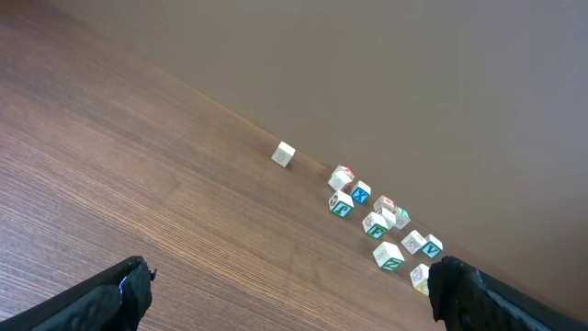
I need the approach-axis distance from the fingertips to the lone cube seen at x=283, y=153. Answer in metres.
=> 0.418 meters
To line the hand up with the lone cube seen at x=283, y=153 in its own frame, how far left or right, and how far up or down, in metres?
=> 0.022 meters to the left, then 0.142 meters down
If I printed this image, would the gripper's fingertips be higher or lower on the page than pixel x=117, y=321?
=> higher
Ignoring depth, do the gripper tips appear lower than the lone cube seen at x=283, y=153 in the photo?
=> yes
